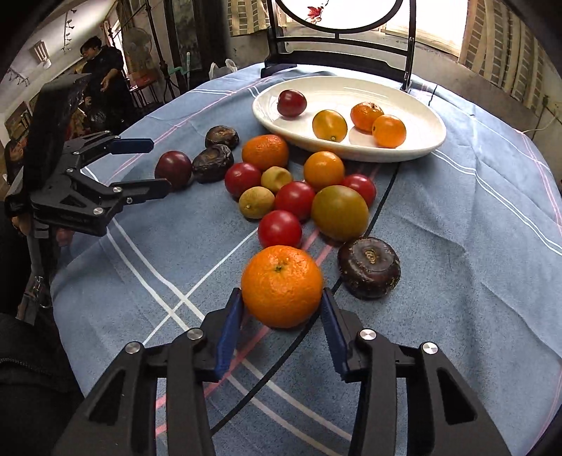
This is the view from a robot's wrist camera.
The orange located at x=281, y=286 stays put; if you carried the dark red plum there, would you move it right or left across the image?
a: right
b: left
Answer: a
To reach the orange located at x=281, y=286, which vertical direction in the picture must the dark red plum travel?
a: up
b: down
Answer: b
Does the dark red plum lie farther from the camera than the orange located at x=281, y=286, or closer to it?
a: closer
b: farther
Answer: b
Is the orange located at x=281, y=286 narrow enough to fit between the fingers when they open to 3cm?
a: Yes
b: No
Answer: b
